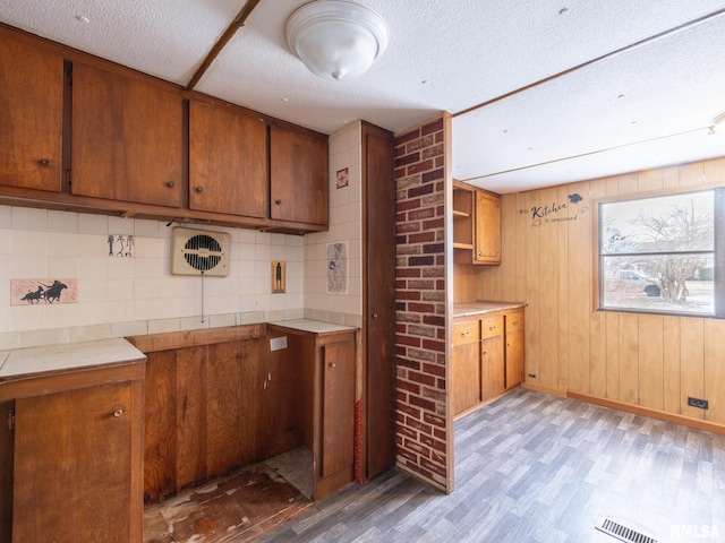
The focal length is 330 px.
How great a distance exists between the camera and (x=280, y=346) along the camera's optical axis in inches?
96.0

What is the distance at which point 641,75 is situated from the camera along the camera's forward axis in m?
1.65

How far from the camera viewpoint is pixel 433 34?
136 centimetres

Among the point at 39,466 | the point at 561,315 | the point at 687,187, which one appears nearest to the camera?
the point at 39,466

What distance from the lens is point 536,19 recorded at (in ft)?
4.20

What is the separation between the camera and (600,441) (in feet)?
8.59

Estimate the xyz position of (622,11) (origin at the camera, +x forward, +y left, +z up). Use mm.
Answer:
(1242, -979, 979)

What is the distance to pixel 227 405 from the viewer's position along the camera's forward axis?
2170 mm

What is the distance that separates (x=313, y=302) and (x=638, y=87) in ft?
7.63

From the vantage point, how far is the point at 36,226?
158cm

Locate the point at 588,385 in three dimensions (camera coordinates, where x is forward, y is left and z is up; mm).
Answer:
(3416, -2340, -1179)

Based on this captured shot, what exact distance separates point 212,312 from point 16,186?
1088mm

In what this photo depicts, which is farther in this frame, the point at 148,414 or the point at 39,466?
the point at 148,414

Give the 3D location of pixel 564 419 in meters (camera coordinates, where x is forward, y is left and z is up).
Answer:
(3.02, -1.85, -1.35)

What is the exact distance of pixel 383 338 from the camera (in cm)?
225

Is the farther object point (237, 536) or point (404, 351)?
point (404, 351)

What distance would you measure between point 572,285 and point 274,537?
11.4ft

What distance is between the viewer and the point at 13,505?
45.9 inches

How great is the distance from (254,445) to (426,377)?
1.28 metres

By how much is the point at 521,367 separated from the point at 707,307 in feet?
5.61

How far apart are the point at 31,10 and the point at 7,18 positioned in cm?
13

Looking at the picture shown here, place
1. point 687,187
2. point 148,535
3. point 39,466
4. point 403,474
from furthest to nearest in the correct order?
1. point 687,187
2. point 403,474
3. point 148,535
4. point 39,466

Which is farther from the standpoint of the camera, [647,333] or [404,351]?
[647,333]
